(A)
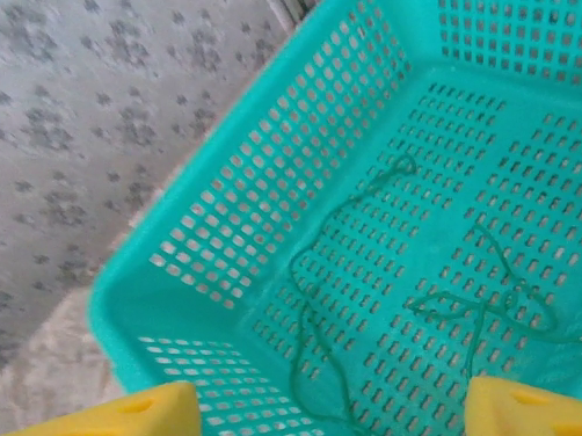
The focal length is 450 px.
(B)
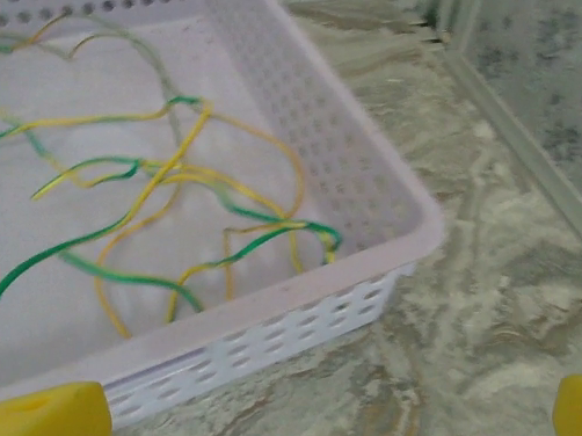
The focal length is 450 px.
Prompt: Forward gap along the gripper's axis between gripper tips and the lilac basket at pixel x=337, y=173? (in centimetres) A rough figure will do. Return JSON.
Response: {"value_cm": 15}

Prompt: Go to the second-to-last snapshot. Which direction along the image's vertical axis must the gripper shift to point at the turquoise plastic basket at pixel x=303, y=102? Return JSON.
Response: {"value": "up"}

